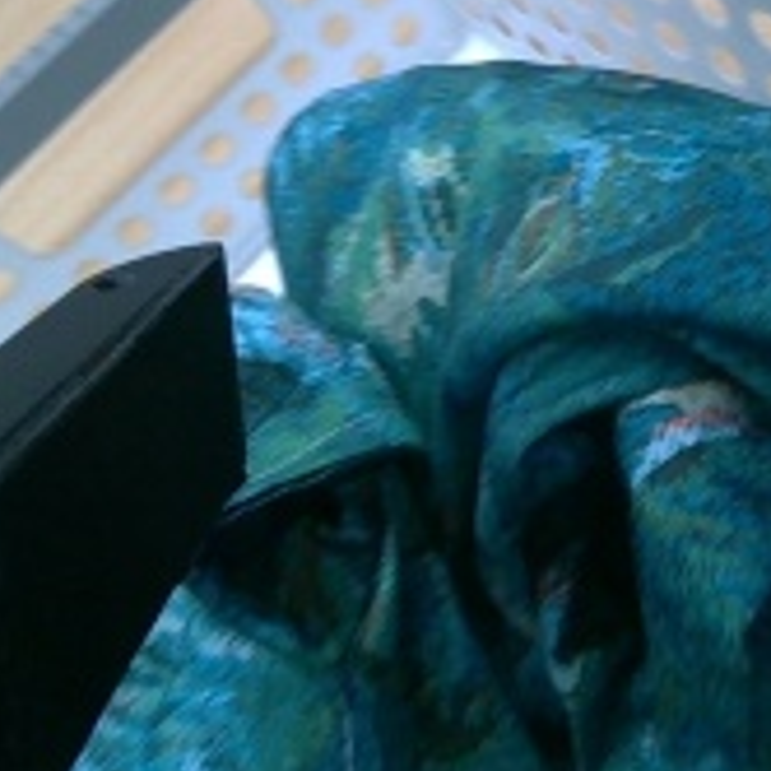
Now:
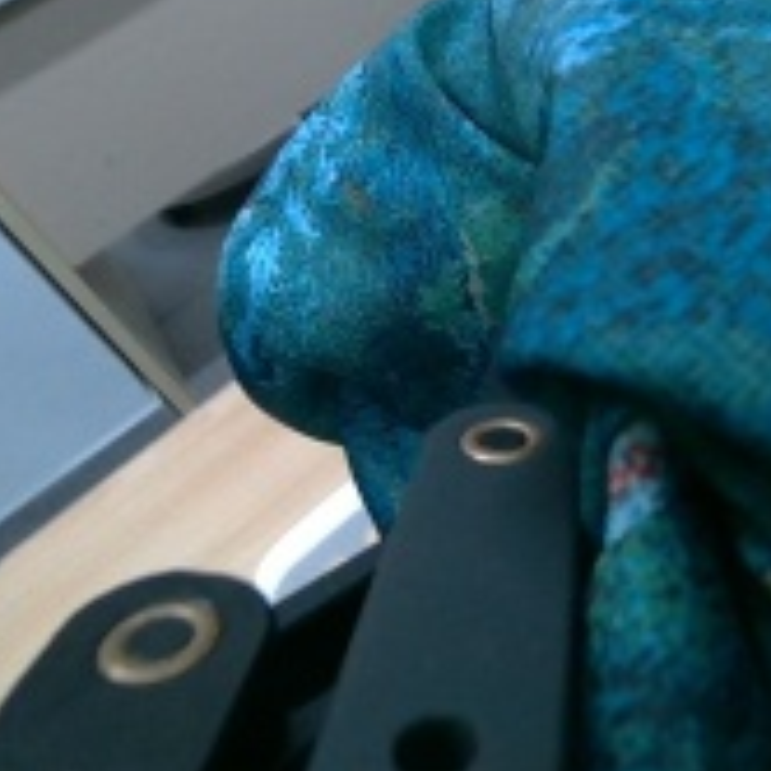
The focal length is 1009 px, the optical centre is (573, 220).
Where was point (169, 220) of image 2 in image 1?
out of view
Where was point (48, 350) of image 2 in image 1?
out of view
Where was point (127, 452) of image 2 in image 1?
out of view
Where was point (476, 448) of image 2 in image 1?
on the gripper
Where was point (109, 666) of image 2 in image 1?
on the gripper
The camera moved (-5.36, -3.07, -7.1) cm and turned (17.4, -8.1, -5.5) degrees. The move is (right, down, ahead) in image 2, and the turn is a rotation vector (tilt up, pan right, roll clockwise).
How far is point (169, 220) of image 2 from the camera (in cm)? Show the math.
Same point in image 1: out of view, so can't triangulate
Depth by eye ≈ 212.2 cm
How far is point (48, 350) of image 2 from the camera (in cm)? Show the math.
Same point in image 1: out of view, so can't triangulate
Depth by eye ≈ 137.8 cm
